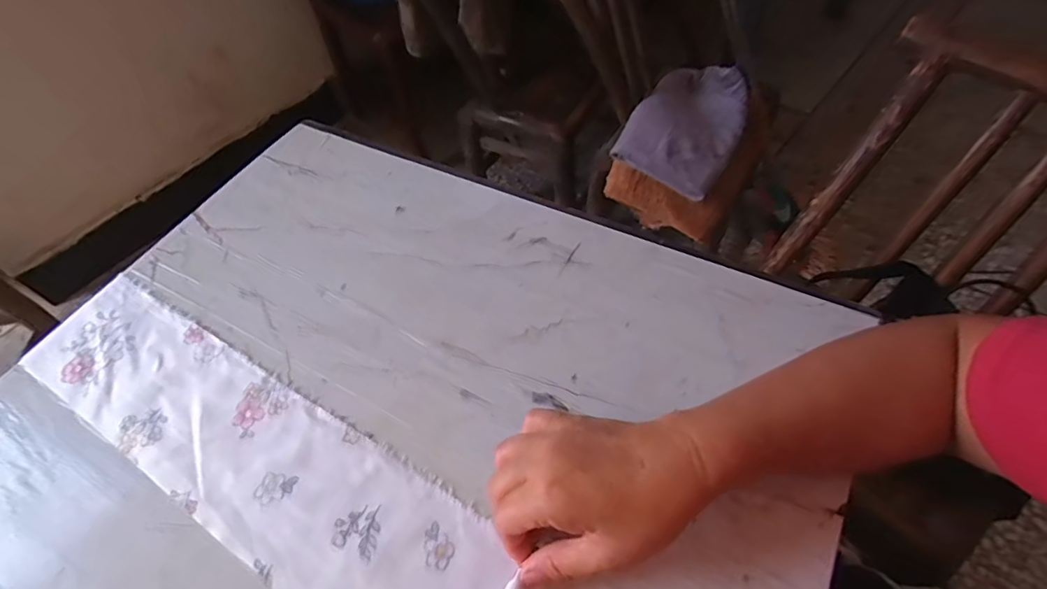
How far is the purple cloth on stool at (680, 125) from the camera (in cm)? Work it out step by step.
Edges: (733, 66), (667, 187)
Physical size parallel to the image plane ≈ 23.1 cm
Size in pixels = √((733 - 667)² + (187 - 66)²) = 138 px
Focal length ≈ 530 px
Depth = focal length × physical size / size in pixels = 530 × 23.1 / 138 = 88.7 cm
